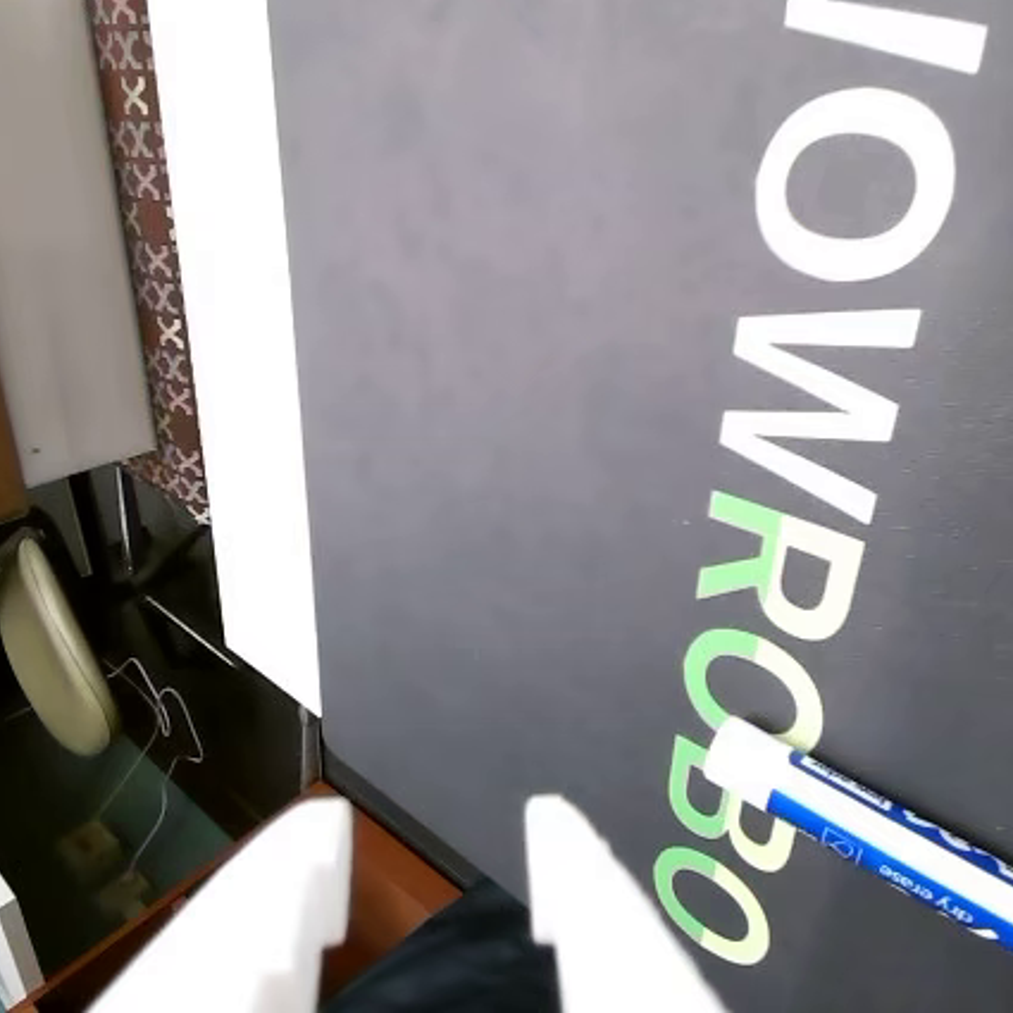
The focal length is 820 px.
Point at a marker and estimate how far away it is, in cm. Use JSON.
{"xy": [923, 859], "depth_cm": 19.5}
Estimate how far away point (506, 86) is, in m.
0.227
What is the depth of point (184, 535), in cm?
204.4
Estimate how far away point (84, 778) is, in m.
2.562
